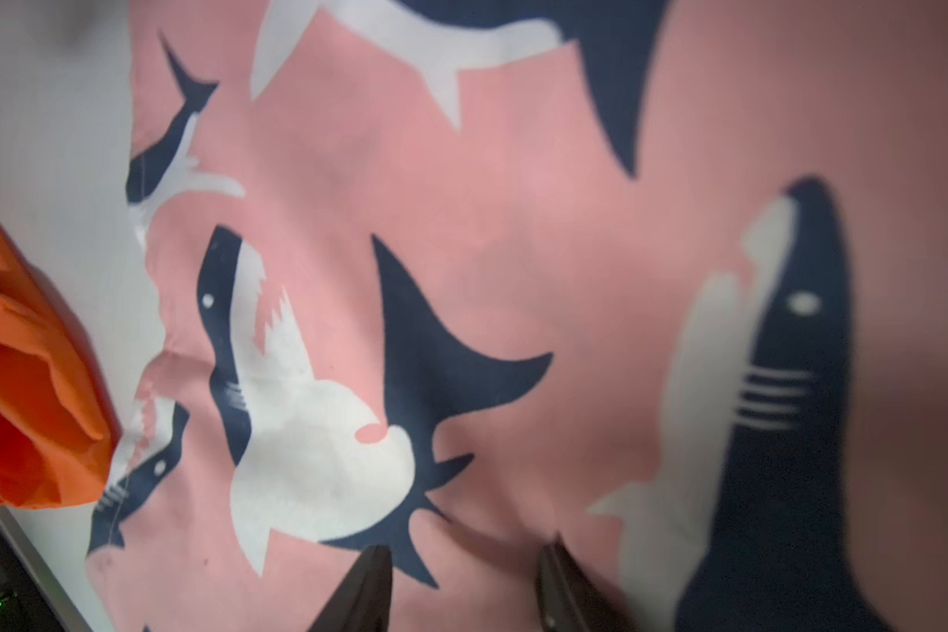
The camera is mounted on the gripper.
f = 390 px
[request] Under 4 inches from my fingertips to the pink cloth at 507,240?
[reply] Yes
